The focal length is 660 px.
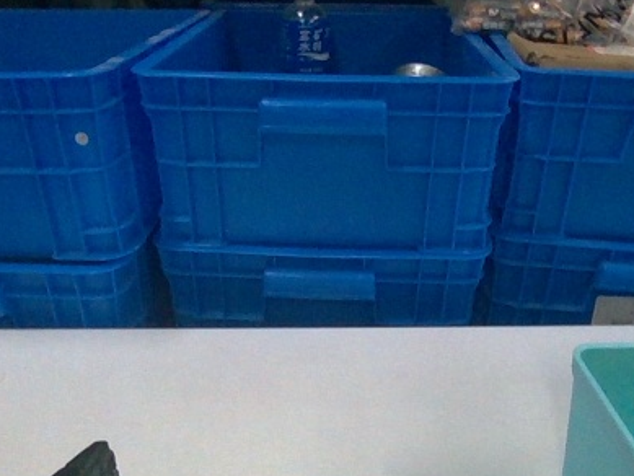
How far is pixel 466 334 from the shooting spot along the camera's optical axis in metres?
0.57

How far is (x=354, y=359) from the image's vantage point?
54.0cm

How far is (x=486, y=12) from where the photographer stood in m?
0.76

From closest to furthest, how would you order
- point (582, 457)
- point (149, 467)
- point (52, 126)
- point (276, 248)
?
point (582, 457) < point (149, 467) < point (52, 126) < point (276, 248)

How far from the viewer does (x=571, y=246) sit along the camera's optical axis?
632mm

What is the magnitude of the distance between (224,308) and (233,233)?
0.264ft

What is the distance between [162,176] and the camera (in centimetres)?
59.1

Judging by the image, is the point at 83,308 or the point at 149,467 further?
the point at 83,308

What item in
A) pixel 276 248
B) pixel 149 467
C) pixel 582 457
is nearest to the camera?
pixel 582 457

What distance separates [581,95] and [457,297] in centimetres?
20.9

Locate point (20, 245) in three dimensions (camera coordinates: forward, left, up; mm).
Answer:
(575, 254, -7)

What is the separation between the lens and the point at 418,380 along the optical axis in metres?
0.51

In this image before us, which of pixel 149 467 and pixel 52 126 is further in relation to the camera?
pixel 52 126

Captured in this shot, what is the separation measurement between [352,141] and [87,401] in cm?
29.7

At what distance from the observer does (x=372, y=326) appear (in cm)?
64.0

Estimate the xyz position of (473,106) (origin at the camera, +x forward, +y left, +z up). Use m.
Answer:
(0.548, -0.128, 0.106)

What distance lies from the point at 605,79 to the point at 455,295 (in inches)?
9.00

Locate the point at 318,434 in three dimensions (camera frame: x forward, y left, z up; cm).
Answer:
(46.1, -0.1, -14.1)

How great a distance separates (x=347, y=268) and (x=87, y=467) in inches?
20.68

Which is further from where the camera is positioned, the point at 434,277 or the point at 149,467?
the point at 434,277

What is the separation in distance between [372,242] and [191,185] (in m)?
0.17

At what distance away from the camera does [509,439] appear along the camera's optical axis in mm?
451

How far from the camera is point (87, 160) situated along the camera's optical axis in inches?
21.23
